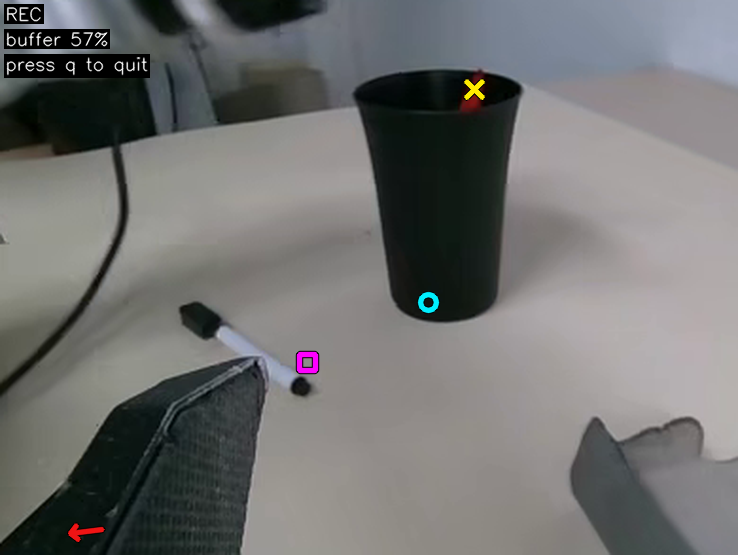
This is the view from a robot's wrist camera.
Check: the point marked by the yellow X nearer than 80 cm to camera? Yes
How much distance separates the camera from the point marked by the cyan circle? About 39.8 cm
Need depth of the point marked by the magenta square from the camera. About 38.0 cm
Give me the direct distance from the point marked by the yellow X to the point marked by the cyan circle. About 11.2 cm
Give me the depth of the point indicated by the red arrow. About 6.3 cm
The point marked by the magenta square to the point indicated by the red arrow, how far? About 31.8 cm
